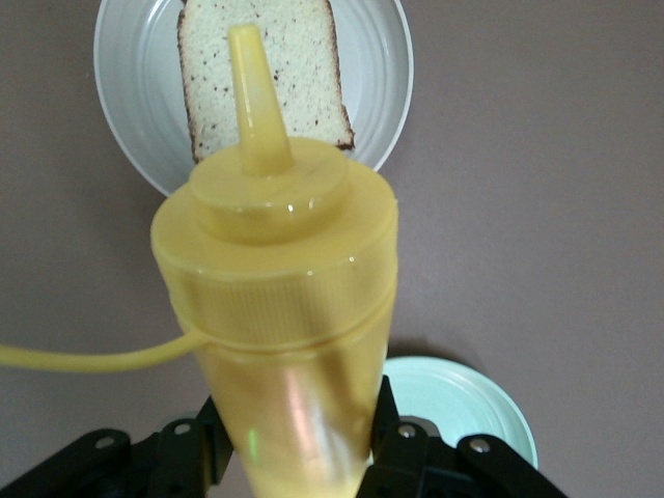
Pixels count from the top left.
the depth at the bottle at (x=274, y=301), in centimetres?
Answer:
8
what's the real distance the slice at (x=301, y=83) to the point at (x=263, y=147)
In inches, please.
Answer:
8
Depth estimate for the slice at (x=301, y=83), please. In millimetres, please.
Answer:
265
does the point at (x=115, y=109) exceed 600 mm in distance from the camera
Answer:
no
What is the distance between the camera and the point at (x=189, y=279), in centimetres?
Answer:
8
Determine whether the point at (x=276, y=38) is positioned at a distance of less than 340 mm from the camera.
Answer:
yes
